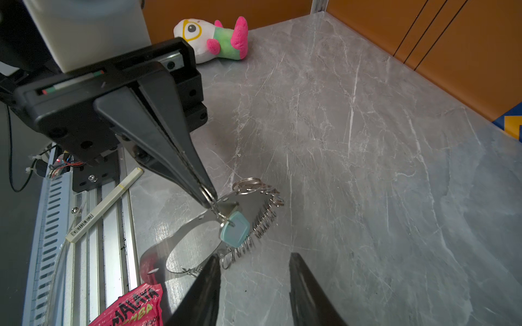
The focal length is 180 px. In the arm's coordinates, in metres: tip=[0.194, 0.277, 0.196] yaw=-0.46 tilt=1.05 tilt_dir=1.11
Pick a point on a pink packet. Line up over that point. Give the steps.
Pink packet: at (136, 310)
Where the gripper would land: (256, 280)
Offset right in the image ≈ -0.148 m
Offset up in the image ≈ -0.031 m
Image right, in the arm's axes = (cos(yaw), sin(yaw)) = (cos(-0.46), sin(-0.46)) = (0.896, -0.444)
Image up, in the arm's axes = (-sin(yaw), cos(yaw)) = (0.444, 0.896)
Move = offset right × image right + offset up × image up = -0.148 × (0.896, -0.444) + (-0.031) × (0.444, 0.896) = (-0.146, 0.038) m
Target = tip + move = (0.194, 0.277) + (-0.146, 0.038) = (0.048, 0.315) m
Distance to move = √((-0.146)² + 0.038²) = 0.151 m
Lined up before the move (within 0.02 m)? 0.151 ≥ 0.02, so no
